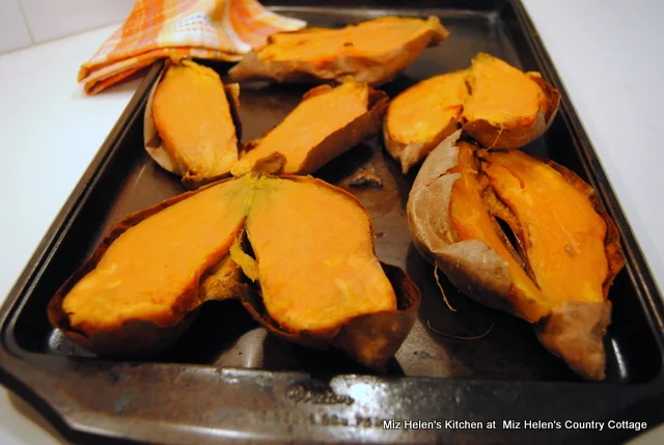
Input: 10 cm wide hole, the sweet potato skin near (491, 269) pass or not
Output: Yes
